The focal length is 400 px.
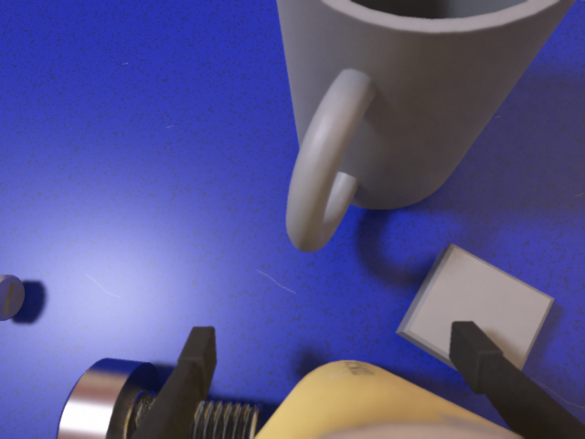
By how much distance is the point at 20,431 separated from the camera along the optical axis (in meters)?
0.159

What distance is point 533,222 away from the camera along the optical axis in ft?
0.543

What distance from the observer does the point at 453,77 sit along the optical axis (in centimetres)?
8.7

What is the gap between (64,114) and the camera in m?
0.202

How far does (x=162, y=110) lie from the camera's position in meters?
0.198

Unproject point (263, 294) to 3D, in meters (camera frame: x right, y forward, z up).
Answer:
(-0.012, 0.167, -0.031)

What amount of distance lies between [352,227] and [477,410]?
0.083 meters

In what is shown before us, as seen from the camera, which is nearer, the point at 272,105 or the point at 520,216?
the point at 520,216

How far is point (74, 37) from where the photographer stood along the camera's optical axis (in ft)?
0.711

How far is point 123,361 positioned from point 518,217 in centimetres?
16.4

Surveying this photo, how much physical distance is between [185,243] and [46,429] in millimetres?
90

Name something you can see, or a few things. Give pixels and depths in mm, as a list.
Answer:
- mug [409, 88]: 91 mm
- bolt [127, 400]: 132 mm
- block [477, 301]: 139 mm

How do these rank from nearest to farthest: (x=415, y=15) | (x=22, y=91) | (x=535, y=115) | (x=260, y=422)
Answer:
(x=260, y=422) → (x=415, y=15) → (x=535, y=115) → (x=22, y=91)

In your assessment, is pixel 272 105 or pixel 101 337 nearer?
pixel 101 337

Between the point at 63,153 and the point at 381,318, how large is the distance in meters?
0.168

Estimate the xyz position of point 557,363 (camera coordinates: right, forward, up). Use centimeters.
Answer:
(9.9, 14.9, -5.4)

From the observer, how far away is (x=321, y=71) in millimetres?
100

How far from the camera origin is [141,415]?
0.132 meters
